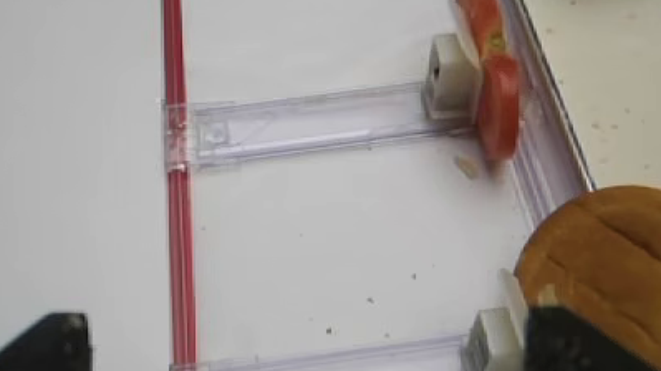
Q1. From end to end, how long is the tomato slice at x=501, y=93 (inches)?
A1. That's around 1.8 in.

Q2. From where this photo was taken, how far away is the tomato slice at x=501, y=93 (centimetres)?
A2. Approximately 34.5 cm.

